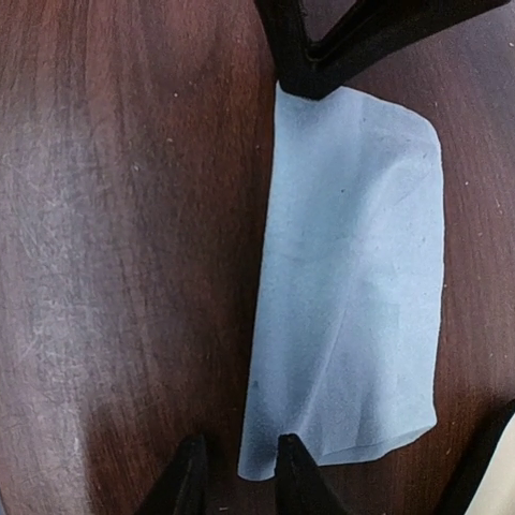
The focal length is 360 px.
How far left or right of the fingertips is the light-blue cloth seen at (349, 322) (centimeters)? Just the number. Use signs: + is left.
-3.5

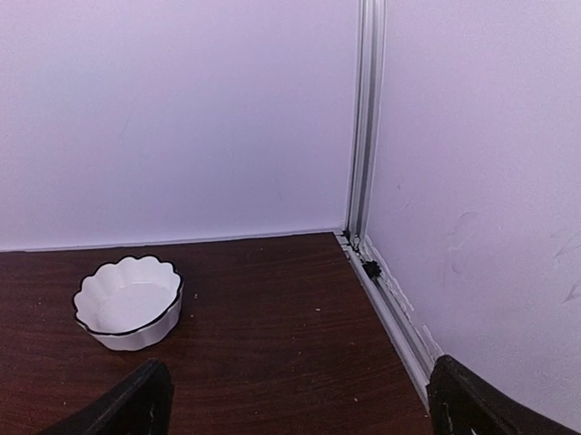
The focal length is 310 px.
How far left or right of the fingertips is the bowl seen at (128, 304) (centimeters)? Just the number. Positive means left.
+21.2

